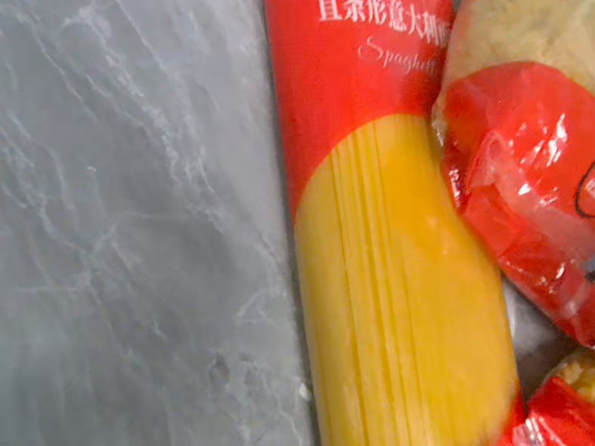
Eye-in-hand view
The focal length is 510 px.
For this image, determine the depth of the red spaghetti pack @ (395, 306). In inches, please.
around 6.3in
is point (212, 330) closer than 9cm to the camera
no
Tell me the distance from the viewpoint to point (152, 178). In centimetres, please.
around 16.1cm
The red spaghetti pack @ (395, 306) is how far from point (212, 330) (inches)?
around 2.3in
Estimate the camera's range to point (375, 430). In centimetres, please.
around 14.9cm
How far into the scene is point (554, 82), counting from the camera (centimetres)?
around 15.9cm
